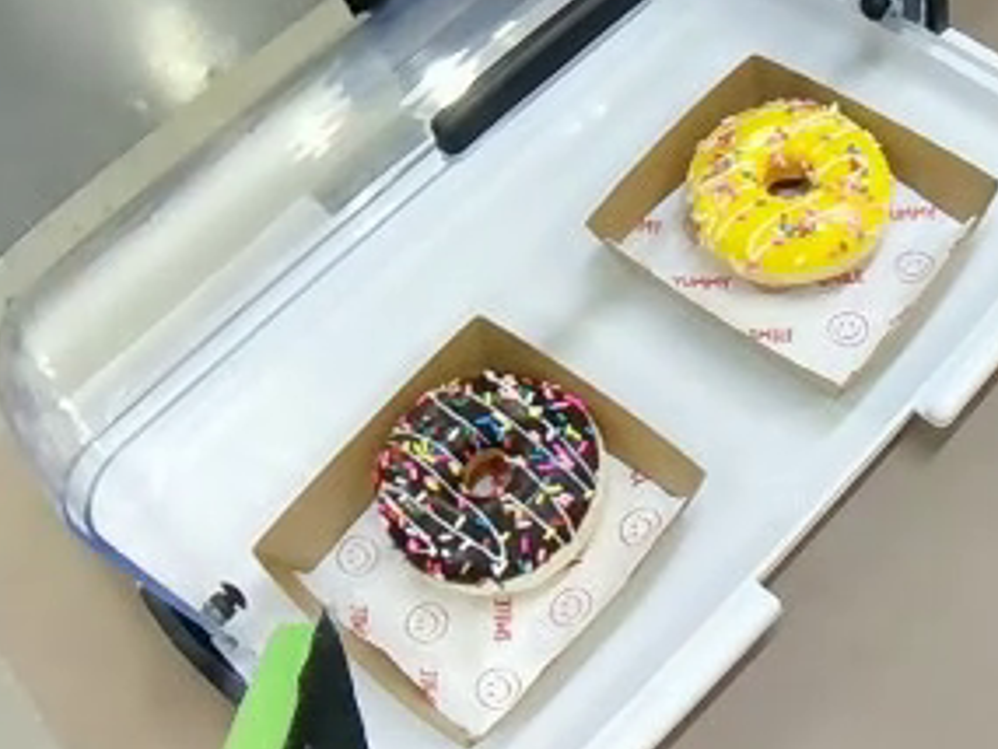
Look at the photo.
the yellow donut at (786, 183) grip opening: 9.2 cm
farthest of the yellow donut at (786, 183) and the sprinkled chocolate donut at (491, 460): The yellow donut
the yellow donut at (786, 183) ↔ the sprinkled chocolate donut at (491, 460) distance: 18.7 cm
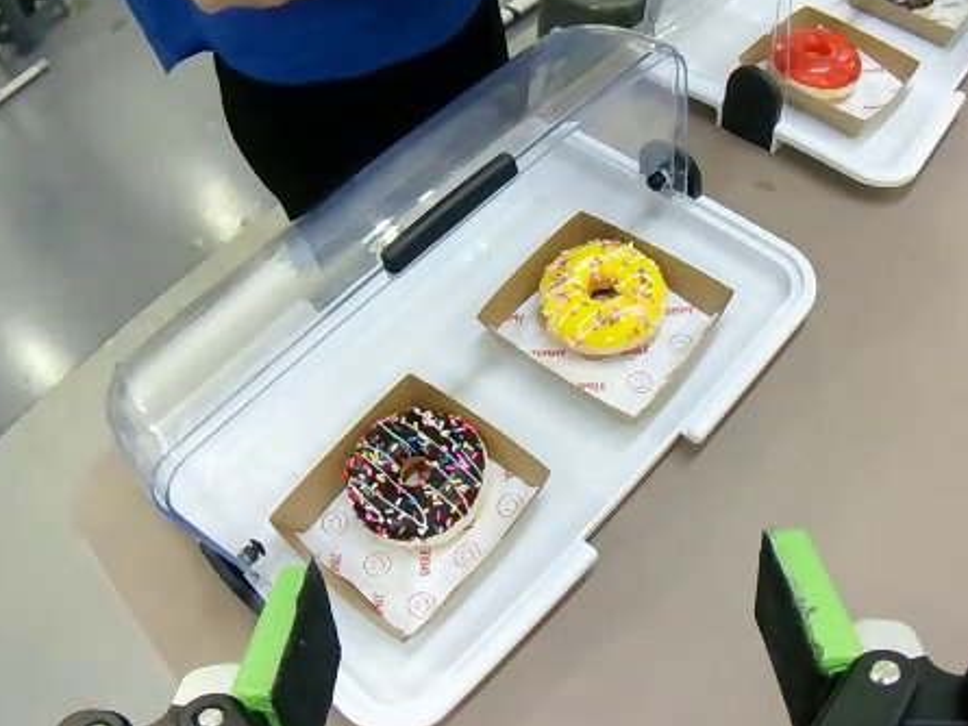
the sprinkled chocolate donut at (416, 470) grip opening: 9.1 cm
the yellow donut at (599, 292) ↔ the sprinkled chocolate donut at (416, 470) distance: 19.0 cm
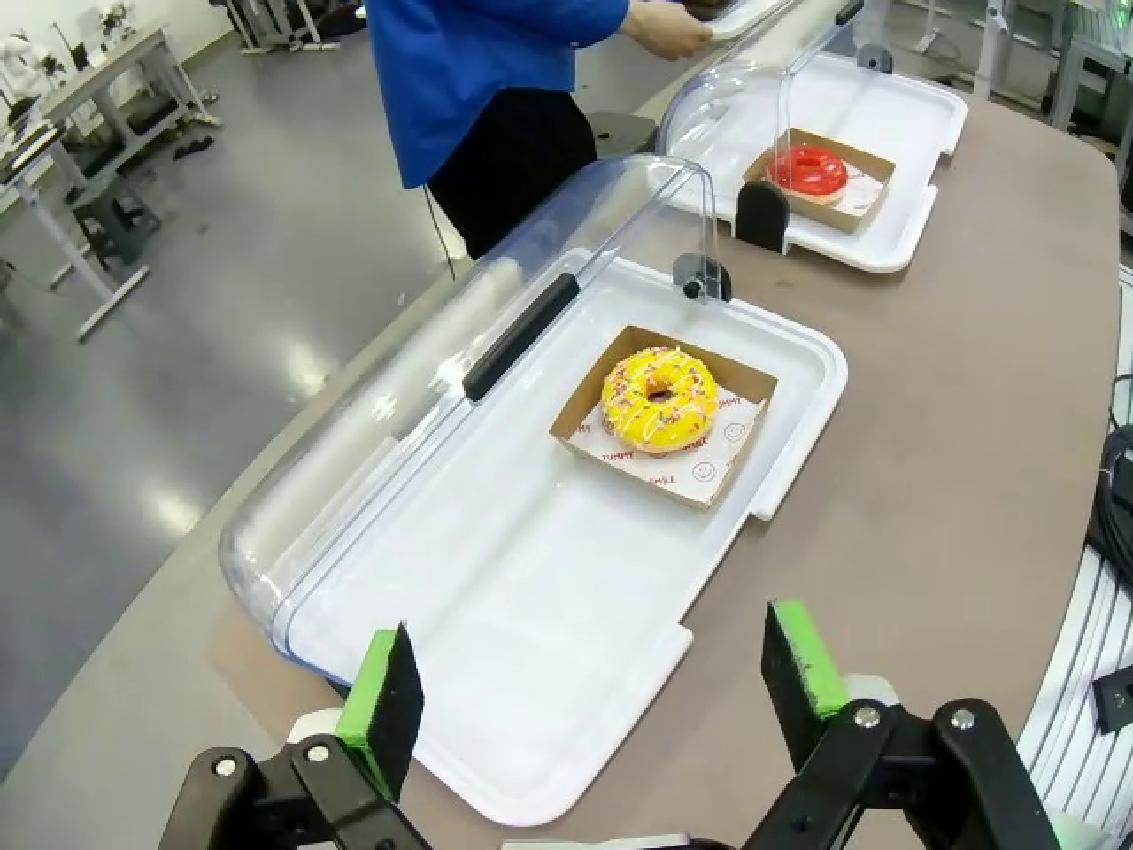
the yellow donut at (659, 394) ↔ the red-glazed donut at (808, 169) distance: 34.4 cm
